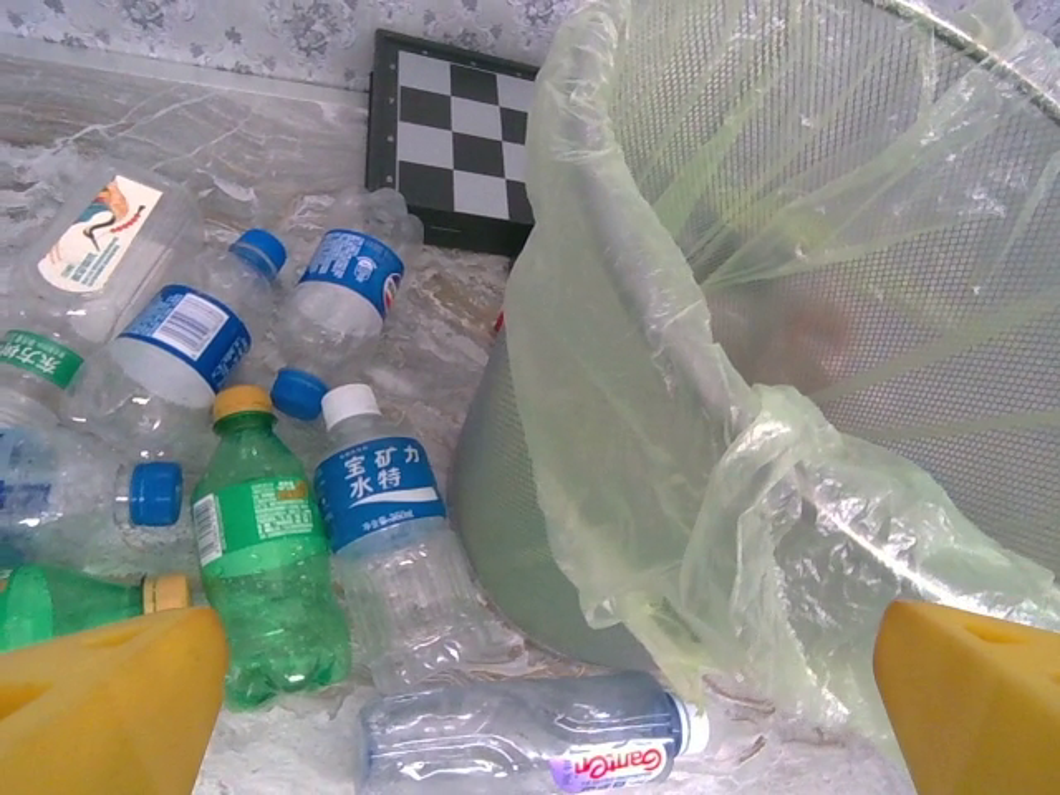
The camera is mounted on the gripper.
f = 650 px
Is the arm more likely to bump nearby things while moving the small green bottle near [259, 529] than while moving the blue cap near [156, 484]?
Yes
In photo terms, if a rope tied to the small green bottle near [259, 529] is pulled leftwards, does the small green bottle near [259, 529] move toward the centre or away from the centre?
Away from the centre
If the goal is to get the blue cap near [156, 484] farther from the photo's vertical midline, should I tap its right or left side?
Right
